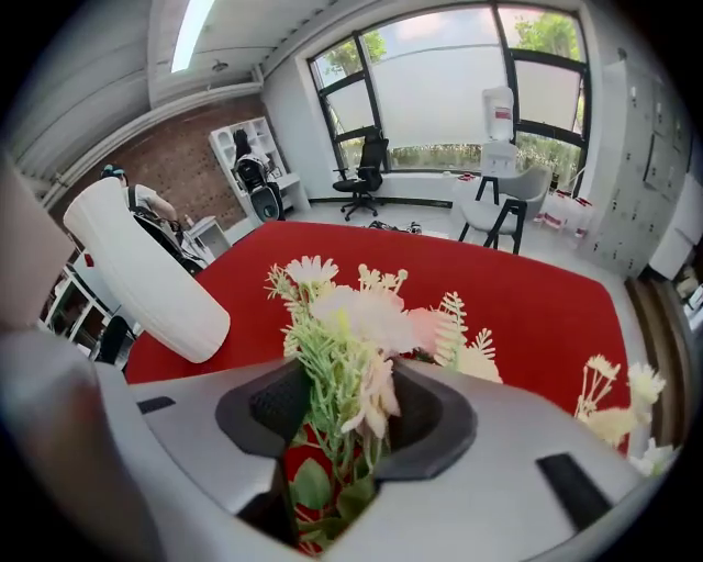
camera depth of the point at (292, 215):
3195 mm
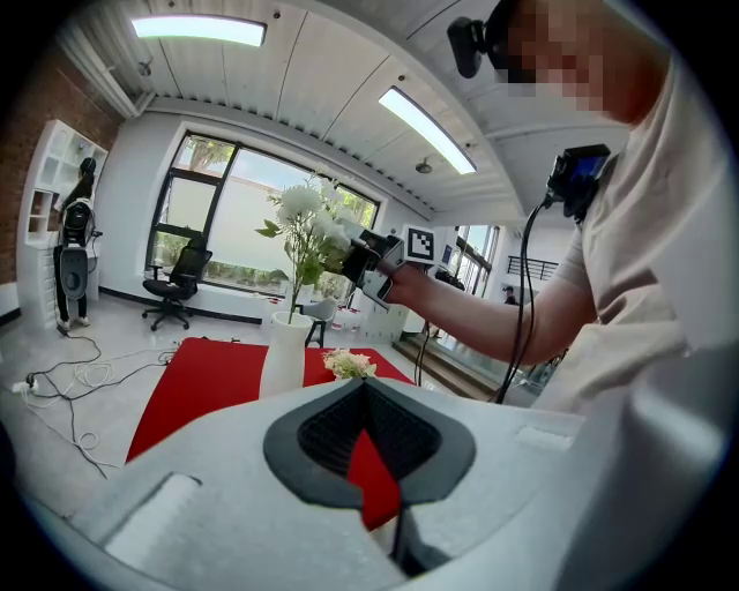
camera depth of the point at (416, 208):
3331 mm
